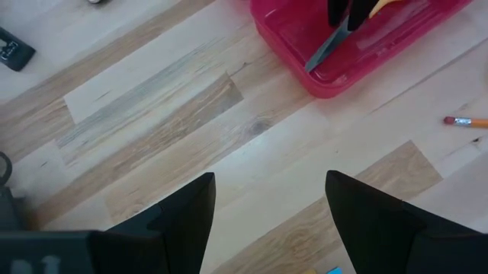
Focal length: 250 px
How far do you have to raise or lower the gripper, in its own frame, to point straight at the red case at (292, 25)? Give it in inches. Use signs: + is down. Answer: -3.2
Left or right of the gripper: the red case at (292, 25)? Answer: right
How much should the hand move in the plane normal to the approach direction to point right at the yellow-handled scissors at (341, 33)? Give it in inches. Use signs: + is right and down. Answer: [+3.6, -2.8]
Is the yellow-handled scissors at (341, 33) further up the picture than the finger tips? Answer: yes
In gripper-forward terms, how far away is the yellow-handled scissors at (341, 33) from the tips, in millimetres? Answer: 190
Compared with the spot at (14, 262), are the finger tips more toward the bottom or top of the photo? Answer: top
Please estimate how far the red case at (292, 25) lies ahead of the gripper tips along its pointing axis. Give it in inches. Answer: 8.5
